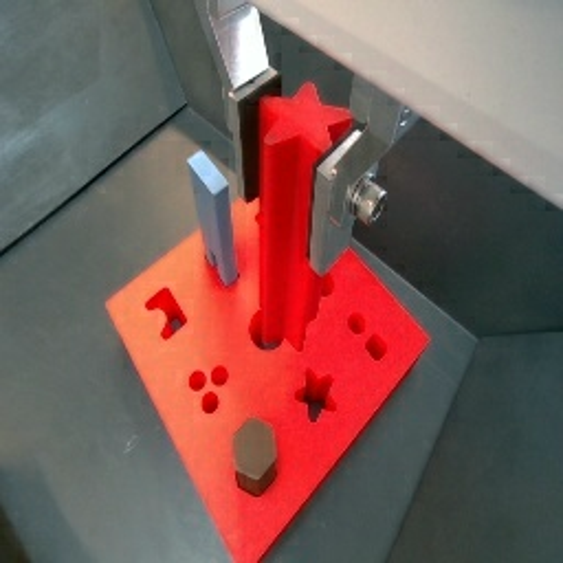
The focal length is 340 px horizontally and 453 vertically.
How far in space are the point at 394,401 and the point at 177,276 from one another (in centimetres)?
24.8

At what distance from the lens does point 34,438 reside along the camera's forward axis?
33.5 cm

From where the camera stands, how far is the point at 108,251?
0.431m

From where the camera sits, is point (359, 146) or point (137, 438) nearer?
point (359, 146)

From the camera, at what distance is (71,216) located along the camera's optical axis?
1.491ft

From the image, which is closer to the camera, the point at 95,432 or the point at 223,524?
the point at 223,524

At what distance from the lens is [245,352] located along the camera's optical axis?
1.062ft

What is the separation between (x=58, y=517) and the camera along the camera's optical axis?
12.09 inches

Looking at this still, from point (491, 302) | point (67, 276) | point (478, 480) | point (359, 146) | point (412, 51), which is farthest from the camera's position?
point (67, 276)

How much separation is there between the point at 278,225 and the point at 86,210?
0.410 meters

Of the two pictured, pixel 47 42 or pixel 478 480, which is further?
pixel 47 42

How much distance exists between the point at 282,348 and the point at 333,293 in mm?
70

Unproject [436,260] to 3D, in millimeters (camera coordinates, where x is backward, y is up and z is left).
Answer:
(-386, 18, -182)

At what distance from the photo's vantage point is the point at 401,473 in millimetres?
328

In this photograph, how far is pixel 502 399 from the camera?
1.047 ft

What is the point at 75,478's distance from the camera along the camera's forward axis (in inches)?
12.64

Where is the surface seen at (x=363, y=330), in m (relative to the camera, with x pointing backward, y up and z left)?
(-0.344, -0.037, -0.089)

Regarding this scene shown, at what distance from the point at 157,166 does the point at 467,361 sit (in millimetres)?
446

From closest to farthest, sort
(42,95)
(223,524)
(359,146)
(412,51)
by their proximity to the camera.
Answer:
1. (412,51)
2. (359,146)
3. (223,524)
4. (42,95)

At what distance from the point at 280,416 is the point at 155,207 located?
28.5 centimetres

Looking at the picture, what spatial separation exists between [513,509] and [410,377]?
0.127 metres

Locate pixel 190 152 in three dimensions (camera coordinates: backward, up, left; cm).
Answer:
(-50.9, 14.4, 12.6)

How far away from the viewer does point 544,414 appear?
11.31 inches
